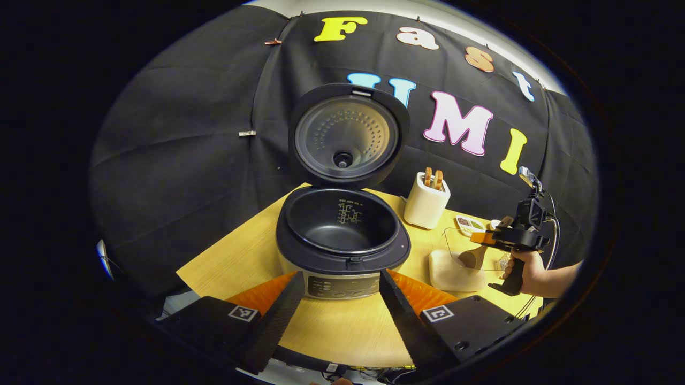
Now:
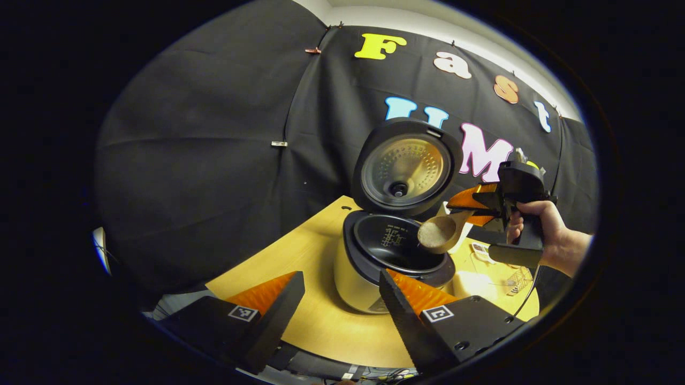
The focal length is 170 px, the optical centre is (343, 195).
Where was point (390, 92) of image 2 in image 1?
[352, 69]
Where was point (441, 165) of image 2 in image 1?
[386, 129]
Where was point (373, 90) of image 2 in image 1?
[335, 69]
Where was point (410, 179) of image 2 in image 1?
[354, 147]
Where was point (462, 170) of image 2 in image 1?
[437, 138]
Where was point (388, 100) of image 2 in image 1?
[350, 76]
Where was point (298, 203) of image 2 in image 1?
[274, 190]
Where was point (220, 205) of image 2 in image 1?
[197, 200]
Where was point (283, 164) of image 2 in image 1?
[254, 153]
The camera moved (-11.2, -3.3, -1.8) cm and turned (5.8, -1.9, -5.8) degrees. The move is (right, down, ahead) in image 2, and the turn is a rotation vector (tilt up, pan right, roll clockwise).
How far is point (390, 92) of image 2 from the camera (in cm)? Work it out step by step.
In image 1: (352, 69)
Lens distortion: too large to triangulate
Estimated depth ≈ 71.0 cm
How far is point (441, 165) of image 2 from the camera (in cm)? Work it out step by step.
In image 1: (386, 129)
Lens distortion: too large to triangulate
Estimated depth ≈ 32.9 cm
